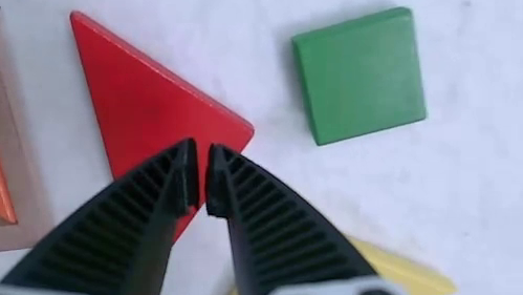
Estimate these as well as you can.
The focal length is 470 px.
To start with the rightmost of the two items in the image, which should the arm pick up, the green square or the red triangle?
the green square
After a left-right flip of the image, is the red triangle to the right or left of the green square?
right
